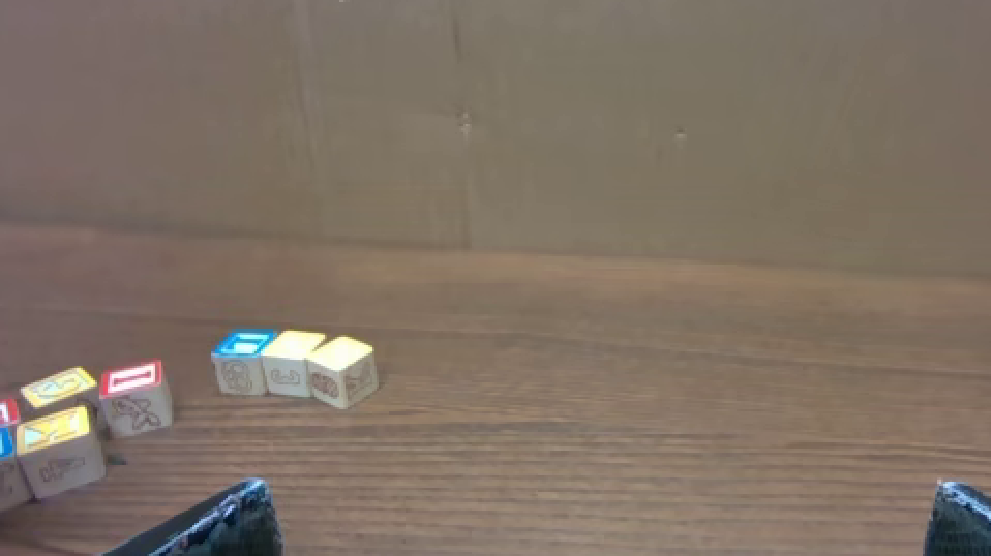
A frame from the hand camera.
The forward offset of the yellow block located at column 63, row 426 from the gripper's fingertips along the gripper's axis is 21.0 cm.
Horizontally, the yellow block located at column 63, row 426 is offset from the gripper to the left.
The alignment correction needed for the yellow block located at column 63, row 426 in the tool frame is 28.3 cm to the left and 14.8 cm down.
